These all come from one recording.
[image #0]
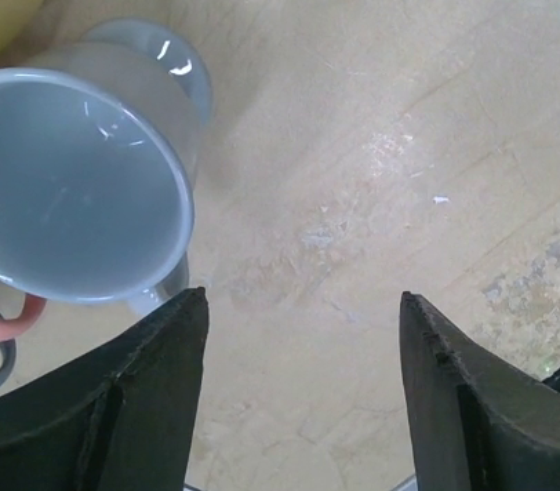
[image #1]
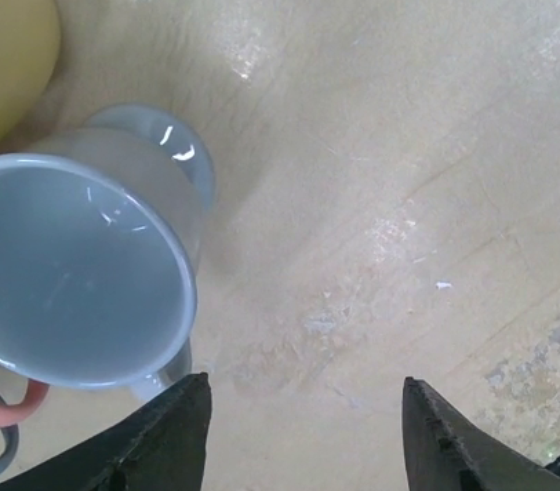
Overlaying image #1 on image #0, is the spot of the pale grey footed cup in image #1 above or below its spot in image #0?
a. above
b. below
b. below
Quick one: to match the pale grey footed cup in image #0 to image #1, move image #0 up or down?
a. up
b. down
b. down
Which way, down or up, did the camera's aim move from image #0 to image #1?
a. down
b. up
b. up
